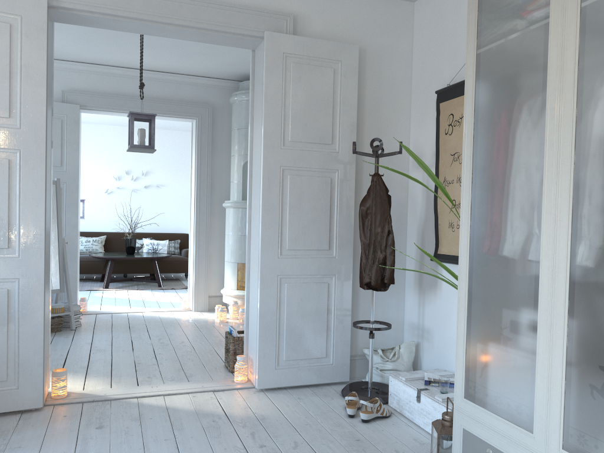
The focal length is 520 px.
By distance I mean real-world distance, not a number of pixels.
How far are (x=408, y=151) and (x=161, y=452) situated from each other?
6.10 feet

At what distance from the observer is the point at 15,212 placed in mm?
2913

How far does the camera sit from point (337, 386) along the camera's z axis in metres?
3.60

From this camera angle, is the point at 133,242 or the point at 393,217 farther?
the point at 133,242

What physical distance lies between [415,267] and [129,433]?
2.15 meters

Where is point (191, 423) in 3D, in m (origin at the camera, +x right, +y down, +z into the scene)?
(-0.61, 1.03, 2.89)

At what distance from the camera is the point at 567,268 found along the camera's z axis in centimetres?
159

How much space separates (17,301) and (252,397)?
4.91 feet

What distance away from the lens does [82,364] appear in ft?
13.0

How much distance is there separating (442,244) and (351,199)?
0.68 metres

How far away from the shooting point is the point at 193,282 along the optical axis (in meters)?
6.35

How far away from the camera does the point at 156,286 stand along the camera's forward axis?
845 cm

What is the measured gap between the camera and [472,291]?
177 inches

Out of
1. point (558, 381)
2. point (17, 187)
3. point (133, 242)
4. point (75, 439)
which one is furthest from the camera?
point (133, 242)

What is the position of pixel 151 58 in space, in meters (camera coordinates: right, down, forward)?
(-1.60, -1.88, 5.54)

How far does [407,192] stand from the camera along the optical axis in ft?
12.7

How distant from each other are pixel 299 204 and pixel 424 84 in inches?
48.9

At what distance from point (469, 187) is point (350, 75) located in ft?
5.96

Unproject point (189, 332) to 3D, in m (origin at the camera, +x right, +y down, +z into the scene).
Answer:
(-1.11, 0.95, 5.14)

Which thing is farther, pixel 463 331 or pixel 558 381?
pixel 463 331

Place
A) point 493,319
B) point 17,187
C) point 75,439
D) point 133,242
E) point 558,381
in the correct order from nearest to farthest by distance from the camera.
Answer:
point 558,381 → point 75,439 → point 17,187 → point 493,319 → point 133,242

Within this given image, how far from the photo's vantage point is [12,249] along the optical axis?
2.91 m
